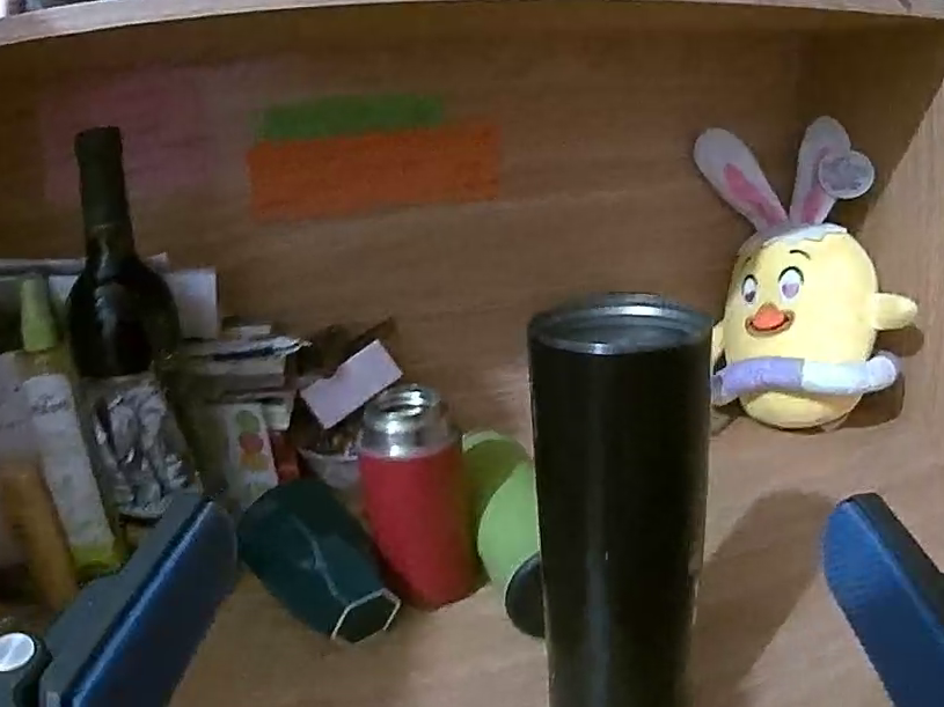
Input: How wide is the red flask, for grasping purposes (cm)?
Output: 5.8
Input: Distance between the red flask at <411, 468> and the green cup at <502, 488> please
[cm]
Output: 7.3
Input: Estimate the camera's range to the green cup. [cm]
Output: 42.6
